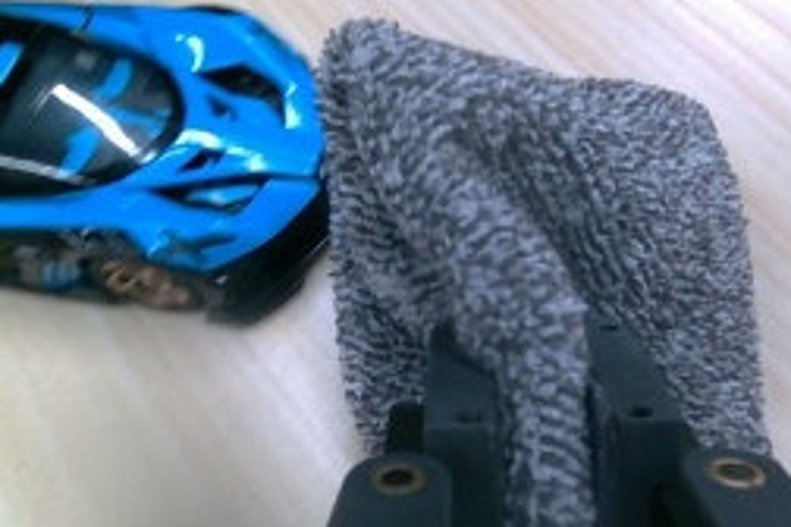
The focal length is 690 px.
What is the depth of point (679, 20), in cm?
18.5
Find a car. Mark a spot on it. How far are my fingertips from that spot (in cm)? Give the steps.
Where the fingertips would meet: pixel (517, 368), depth ≈ 11.2 cm
Car: pixel (61, 149), depth ≈ 13.2 cm
Forward = object depth − fingertip depth = 13.2 − 11.2 = 2.0 cm
Right of the fingertips ≈ -8.7 cm
Down from the fingertips ≈ -4.2 cm
Straight-line distance = √(forward² + right² + down²) = √(2.0² + (-8.7)² + (-4.2)²) = 9.9 cm
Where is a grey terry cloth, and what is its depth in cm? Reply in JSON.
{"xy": [535, 186], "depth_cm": 10.2}
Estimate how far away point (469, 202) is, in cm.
9.4
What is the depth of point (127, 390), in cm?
13.7
